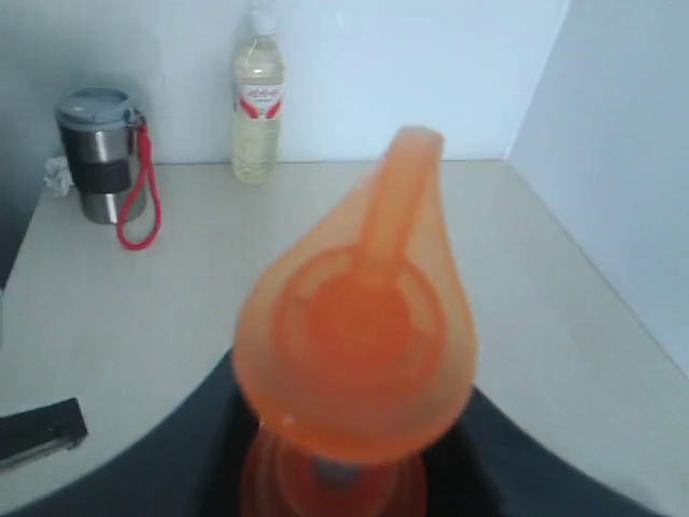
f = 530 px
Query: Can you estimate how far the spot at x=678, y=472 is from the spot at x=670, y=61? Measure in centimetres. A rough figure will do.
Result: 42cm
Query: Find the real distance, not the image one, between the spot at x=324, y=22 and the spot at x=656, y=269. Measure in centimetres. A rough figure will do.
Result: 50cm
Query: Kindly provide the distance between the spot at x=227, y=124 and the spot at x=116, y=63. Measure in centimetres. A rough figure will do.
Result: 16cm
